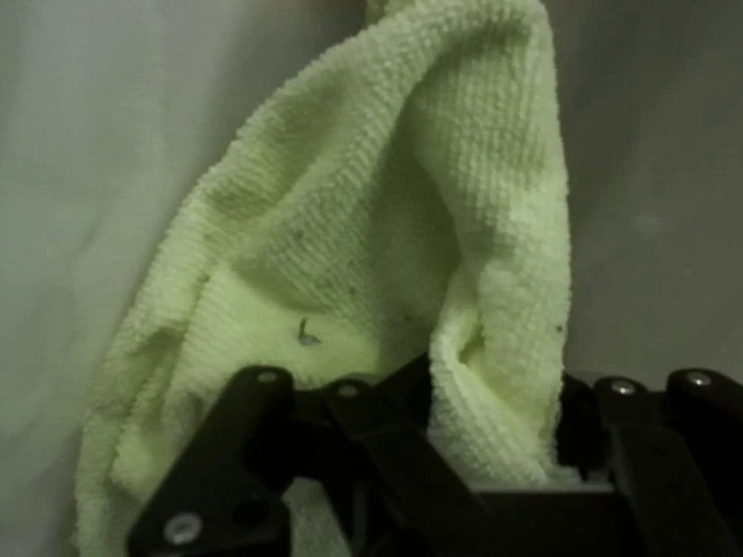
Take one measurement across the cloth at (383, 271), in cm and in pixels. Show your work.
Actual size ≈ 9.4 cm
Opposite edges: (145, 282), (568, 264)
Size in pixels = sqrt((568 - 145)^2 + (282 - 264)^2) = 423 px
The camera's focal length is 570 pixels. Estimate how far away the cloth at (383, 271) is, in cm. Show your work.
Distance from the camera = focal length * actual size / size in pixels = 570 * 9.4 / 423 = 12.7 cm
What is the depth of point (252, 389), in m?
0.12
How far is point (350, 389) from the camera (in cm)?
11.7
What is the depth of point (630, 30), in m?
0.13
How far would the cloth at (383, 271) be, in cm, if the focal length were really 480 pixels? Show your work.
Distance from the camera = focal length * actual size / size in pixels = 480 * 9.4 / 423 = 10.7 cm
